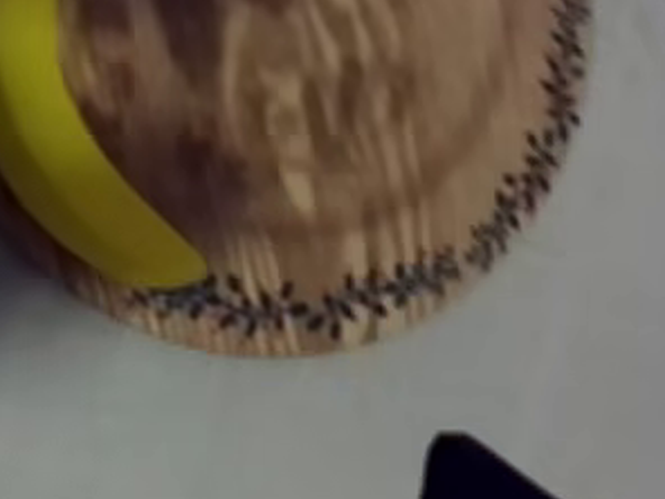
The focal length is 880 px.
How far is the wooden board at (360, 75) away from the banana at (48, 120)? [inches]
5.4 inches
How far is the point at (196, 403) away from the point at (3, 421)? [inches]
3.1 inches
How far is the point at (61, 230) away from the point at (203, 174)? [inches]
2.7 inches
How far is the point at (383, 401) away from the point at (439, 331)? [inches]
1.6 inches
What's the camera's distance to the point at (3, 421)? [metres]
0.308 metres
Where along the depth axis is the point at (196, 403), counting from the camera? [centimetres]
34.3 centimetres
